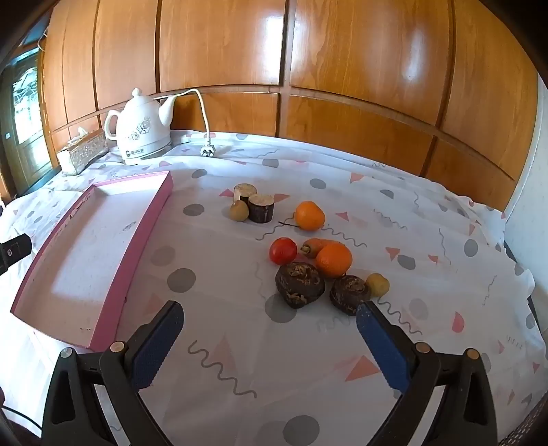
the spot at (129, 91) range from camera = 44.8 cm
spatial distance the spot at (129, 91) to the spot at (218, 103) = 35.7 cm
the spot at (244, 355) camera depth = 14.9 cm
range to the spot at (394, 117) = 35.5 cm
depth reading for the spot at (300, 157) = 42.5 cm
